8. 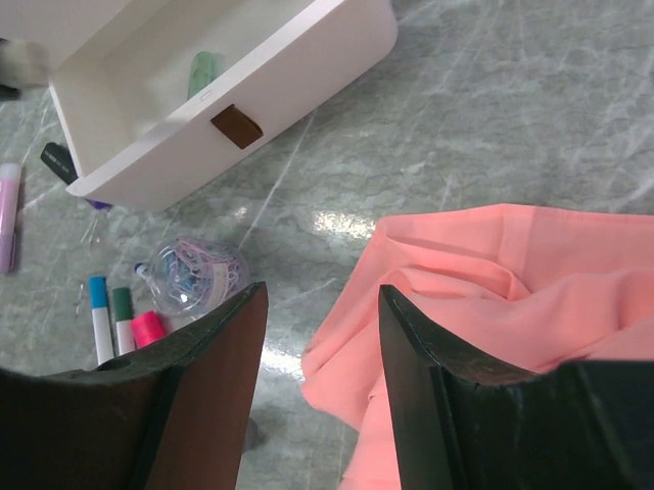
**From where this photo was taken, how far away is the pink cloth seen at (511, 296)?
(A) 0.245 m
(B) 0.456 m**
A

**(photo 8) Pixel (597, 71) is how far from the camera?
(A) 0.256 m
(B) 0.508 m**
A

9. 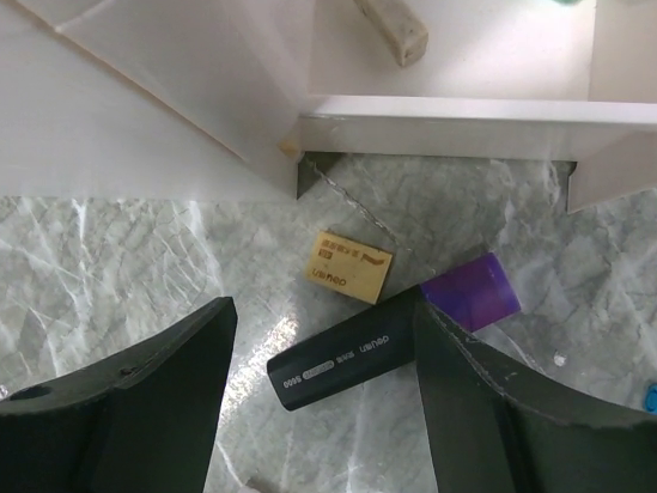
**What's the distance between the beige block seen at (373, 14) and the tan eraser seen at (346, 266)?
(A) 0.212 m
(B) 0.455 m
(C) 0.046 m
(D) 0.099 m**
D

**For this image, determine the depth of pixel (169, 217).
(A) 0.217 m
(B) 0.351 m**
A

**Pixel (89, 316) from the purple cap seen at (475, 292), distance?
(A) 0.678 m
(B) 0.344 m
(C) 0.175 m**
C

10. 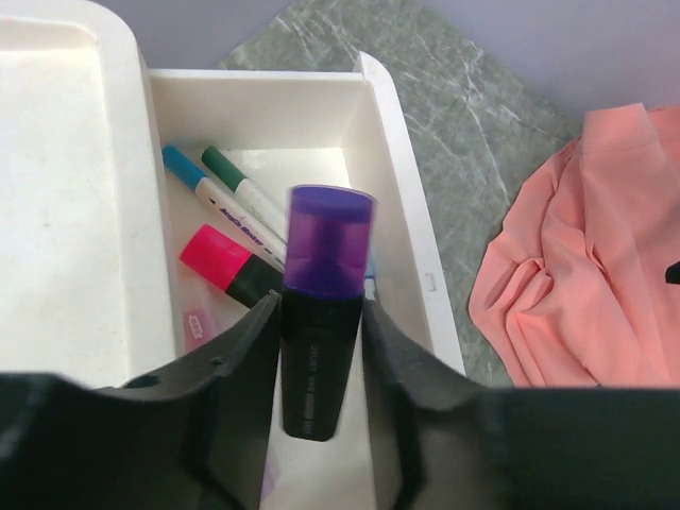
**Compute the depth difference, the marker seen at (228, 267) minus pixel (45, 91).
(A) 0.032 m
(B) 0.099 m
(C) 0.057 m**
C

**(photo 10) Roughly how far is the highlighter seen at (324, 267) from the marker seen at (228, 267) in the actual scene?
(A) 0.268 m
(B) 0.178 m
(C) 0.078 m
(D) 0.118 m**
D

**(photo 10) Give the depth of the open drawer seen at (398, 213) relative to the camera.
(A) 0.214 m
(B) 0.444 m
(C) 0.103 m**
A

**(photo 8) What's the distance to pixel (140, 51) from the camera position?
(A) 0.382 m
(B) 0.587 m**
A

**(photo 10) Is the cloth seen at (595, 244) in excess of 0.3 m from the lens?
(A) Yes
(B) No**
A

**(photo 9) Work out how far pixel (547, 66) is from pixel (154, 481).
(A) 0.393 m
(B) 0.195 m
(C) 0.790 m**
B

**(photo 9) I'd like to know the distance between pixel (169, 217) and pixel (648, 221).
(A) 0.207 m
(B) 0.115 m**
A

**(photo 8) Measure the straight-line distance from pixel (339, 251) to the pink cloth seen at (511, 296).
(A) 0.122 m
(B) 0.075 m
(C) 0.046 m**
A

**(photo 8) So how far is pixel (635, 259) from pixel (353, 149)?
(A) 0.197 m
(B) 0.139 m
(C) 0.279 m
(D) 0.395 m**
A

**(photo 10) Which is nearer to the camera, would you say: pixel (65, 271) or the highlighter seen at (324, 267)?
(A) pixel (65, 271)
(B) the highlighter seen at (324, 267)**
B

